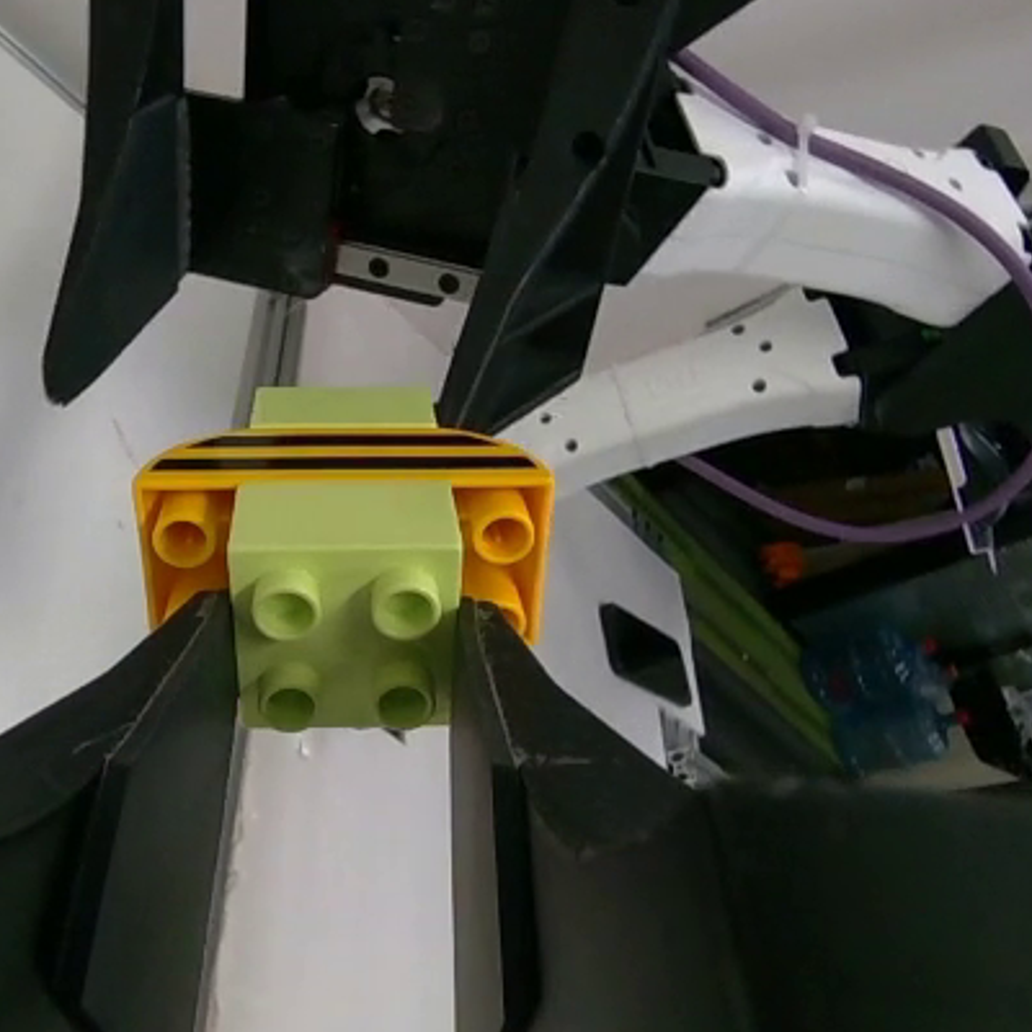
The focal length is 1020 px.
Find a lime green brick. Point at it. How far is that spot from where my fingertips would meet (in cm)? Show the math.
Where the fingertips would meet: pixel (327, 623), depth ≈ 14.9 cm
Lime green brick: pixel (344, 566), depth ≈ 13.7 cm
Ahead = object depth − fingertip depth = 13.7 − 14.9 = -1.2 cm
Right of the fingertips ≈ 0.3 cm
Down from the fingertips ≈ -0.9 cm
Total distance = √(ahead² + right² + down²) = √((-1.2)² + 0.3² + (-0.9)²) = 1.5 cm
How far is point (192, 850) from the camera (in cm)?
11.6
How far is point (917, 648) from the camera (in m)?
4.352
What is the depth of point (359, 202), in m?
0.281
